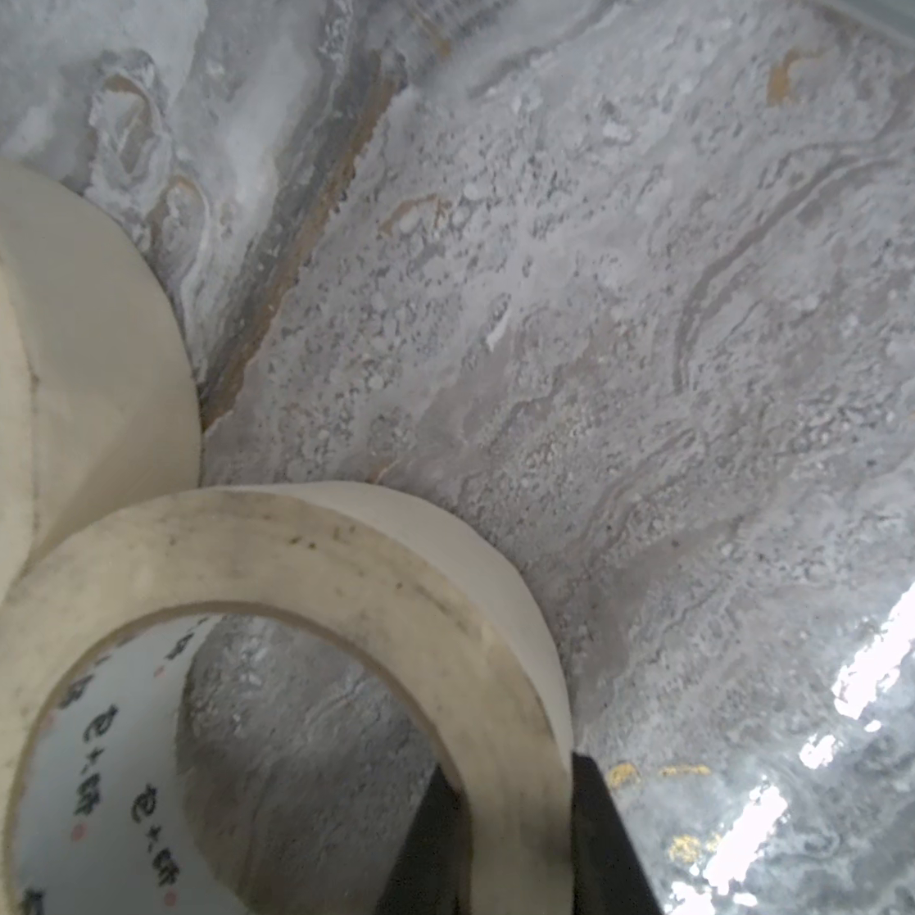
<question>Estimate the gripper-frame move that brings the fingertips to the roll at pixel (74, 885). Give it in cm. Round it.</question>
<answer>8 centimeters left, then 2 centimeters down, then 1 centimeter back</answer>
